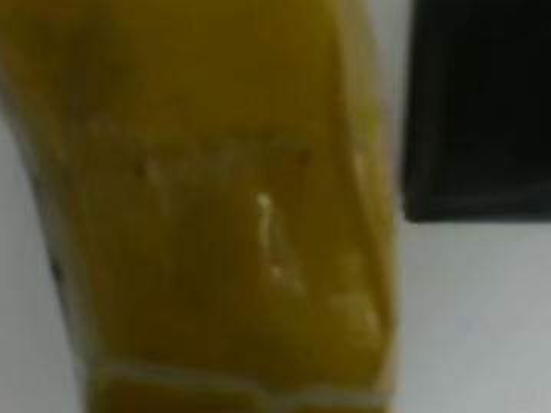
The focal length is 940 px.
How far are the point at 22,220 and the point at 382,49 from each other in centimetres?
11.8

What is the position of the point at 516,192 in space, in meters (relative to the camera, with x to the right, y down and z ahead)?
(0.065, -0.004, 0.251)

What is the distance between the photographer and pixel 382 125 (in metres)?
0.272

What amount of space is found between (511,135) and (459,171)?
0.016 meters

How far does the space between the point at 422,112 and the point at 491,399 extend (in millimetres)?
93

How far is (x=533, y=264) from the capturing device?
0.915 feet

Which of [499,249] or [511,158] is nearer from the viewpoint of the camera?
[511,158]

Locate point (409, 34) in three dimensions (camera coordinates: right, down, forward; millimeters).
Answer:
(38, -48, 269)

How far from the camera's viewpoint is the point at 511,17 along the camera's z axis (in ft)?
0.844

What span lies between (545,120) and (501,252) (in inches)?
1.83

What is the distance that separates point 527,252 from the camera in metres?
0.278

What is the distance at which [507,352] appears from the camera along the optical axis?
0.284m

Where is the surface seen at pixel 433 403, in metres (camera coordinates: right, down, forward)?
(0.049, 0.061, 0.289)

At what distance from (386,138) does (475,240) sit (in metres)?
0.041

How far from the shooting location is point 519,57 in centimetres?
25.5

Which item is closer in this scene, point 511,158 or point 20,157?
point 511,158

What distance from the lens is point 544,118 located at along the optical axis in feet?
0.822

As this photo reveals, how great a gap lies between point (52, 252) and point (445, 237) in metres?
0.118

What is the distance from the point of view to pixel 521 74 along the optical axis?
254mm

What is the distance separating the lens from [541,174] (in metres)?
0.249
